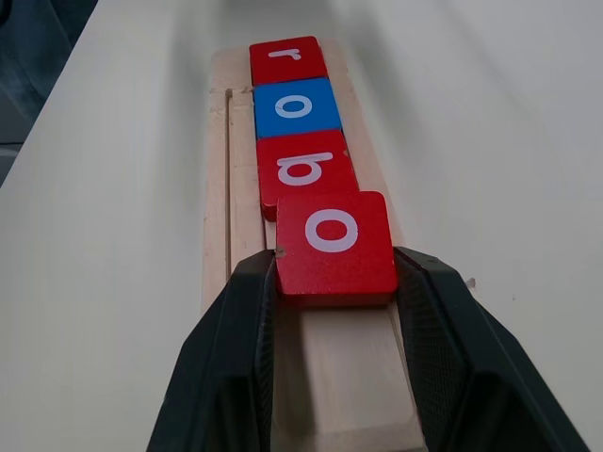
Query: Estimate, in the real 3D scene, the distance from the spot at (351, 35) to the spot at (140, 236). A rough figure will do. Answer in a sentence.
Result: The segment joining the spot at (351, 35) and the spot at (140, 236) has a length of 15 cm.
Query: which is nearer, the spot at (188, 250) or the wooden tray at pixel (339, 377)
Answer in a sentence.
Result: Of the spot at (188, 250) and the wooden tray at pixel (339, 377), the camera is closer to the wooden tray at pixel (339, 377).
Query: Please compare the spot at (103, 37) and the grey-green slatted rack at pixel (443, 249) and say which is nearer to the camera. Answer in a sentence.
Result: I can't see the grey-green slatted rack here.
